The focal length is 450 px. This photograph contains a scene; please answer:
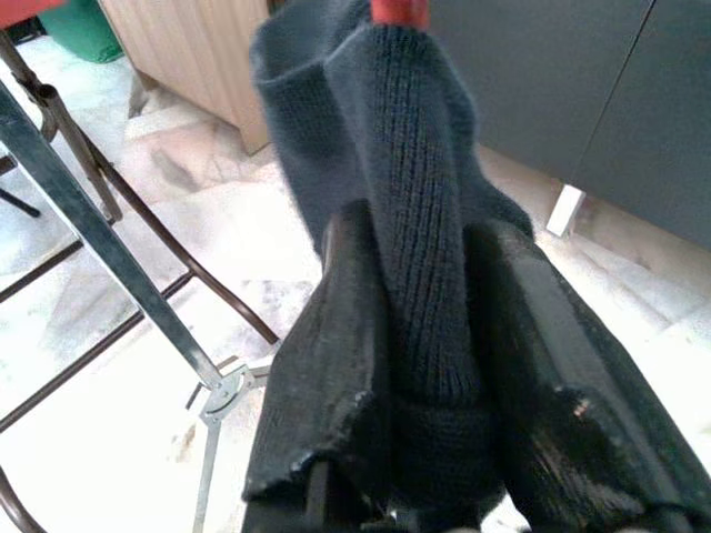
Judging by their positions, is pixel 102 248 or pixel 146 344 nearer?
pixel 102 248

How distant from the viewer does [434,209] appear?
0.07m

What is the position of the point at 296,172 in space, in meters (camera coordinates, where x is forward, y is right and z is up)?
(0.123, -0.016, 0.025)

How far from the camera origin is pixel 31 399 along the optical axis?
2.252 feet

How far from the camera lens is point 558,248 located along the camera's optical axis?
907mm

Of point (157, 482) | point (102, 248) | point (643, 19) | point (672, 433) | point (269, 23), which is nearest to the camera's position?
point (672, 433)

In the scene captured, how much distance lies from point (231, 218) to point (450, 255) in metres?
1.02

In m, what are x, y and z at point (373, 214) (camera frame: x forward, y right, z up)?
(0.069, 0.003, 0.008)

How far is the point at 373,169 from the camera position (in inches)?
2.69

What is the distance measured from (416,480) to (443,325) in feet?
0.08

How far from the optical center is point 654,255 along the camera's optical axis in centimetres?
87.7

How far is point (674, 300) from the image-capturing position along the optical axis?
825 millimetres

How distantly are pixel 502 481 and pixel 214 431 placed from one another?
51.9 centimetres

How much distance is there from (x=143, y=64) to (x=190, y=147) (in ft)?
1.08

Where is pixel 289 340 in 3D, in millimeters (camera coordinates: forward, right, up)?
(63, -9, -11)

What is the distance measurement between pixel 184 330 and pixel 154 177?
2.710 feet

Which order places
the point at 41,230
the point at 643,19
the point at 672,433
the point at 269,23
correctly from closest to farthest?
the point at 672,433 < the point at 269,23 < the point at 643,19 < the point at 41,230

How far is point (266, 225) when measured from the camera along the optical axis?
3.323 ft

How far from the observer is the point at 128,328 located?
0.76 meters

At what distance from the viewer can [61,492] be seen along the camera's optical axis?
28.84 inches

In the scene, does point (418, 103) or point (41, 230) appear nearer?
point (418, 103)

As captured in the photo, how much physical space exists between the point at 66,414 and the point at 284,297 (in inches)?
17.66

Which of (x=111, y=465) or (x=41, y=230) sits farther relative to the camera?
(x=41, y=230)
